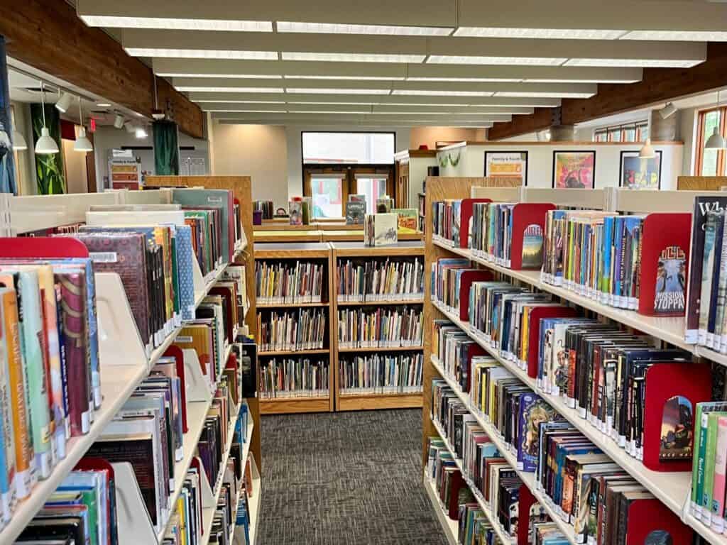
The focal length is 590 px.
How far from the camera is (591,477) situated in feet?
5.59

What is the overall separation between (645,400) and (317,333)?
375 centimetres

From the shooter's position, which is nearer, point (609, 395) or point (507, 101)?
point (609, 395)

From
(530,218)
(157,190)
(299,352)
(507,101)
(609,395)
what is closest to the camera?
(609,395)

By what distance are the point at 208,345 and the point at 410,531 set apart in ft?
6.28

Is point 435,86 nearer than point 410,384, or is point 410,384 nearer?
point 410,384

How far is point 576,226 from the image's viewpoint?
191cm

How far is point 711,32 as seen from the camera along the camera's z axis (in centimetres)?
455

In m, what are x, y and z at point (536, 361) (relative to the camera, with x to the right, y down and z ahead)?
(0.64, 0.33, 2.17)

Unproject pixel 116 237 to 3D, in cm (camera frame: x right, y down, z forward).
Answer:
(-54, -8, 129)

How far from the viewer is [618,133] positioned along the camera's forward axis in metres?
12.4

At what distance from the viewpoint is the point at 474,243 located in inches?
117

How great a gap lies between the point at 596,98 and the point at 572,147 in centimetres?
145

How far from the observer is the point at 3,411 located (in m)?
0.73

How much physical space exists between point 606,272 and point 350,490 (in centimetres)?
274

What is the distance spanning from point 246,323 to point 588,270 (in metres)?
2.51

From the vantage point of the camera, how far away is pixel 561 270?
2.02 meters

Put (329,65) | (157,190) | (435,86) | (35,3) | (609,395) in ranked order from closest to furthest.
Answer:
1. (609,395)
2. (157,190)
3. (35,3)
4. (329,65)
5. (435,86)

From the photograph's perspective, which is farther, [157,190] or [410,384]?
[410,384]

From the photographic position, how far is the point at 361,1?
426 cm

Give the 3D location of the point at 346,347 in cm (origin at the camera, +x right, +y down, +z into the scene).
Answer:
(-14, 64, 505)

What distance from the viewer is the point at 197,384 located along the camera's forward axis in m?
2.17

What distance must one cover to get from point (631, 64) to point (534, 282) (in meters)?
4.58
